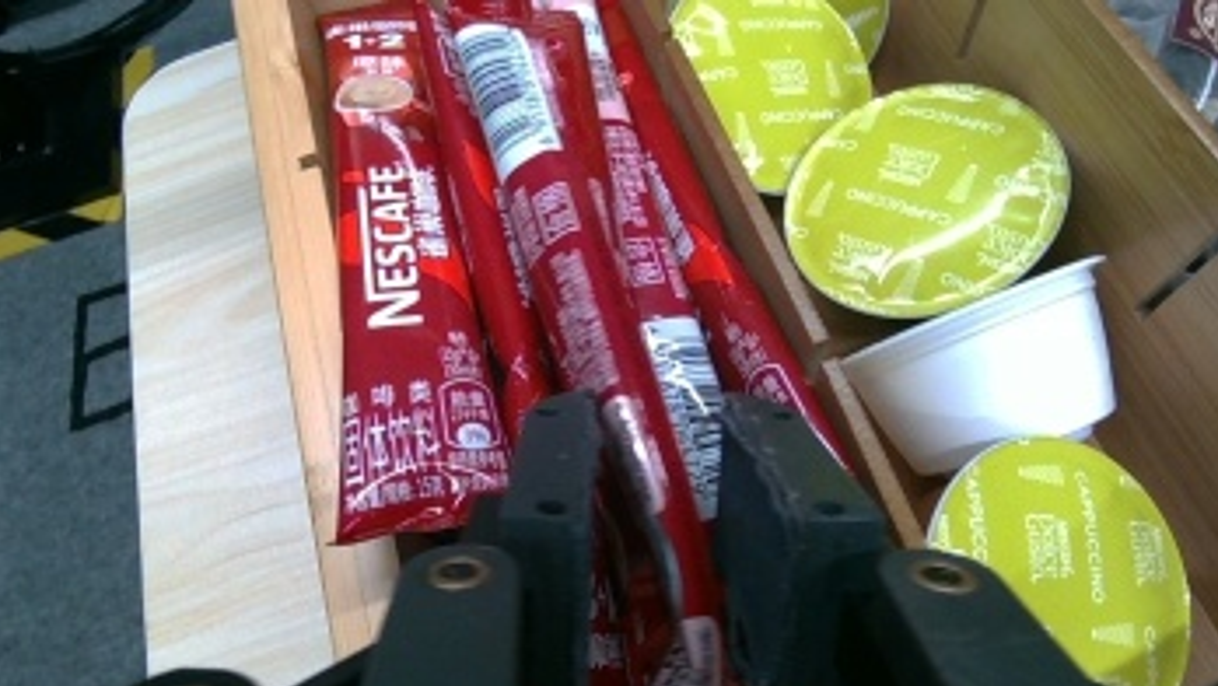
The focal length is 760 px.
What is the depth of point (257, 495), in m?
0.201
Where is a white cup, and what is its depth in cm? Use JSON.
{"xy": [995, 376], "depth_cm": 13.3}
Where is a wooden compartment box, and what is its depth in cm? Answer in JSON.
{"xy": [1216, 278], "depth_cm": 12.3}
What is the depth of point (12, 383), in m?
1.006
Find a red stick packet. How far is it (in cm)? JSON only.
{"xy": [421, 425], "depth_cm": 10.7}
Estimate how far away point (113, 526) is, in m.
0.904
